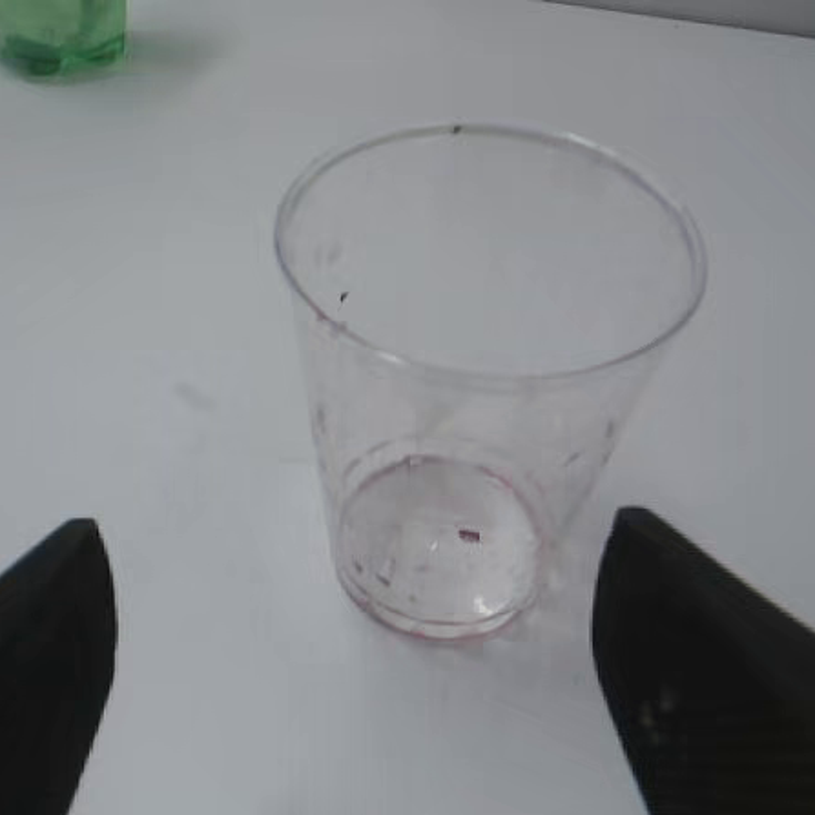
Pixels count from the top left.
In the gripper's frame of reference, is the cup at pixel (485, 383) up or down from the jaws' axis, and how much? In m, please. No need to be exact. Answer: up 0.02
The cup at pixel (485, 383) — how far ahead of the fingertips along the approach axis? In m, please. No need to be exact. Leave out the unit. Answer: 0.02
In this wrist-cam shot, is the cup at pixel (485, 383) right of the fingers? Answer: yes
